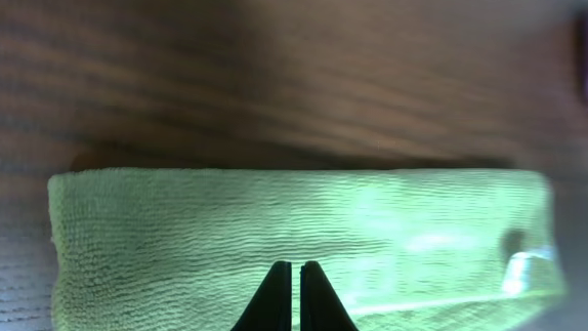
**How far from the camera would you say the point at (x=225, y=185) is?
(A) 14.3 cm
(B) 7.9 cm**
(A) 14.3 cm

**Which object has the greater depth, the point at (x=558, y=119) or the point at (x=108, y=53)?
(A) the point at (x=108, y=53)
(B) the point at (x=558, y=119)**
(B) the point at (x=558, y=119)

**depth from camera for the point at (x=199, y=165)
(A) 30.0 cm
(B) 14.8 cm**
(B) 14.8 cm

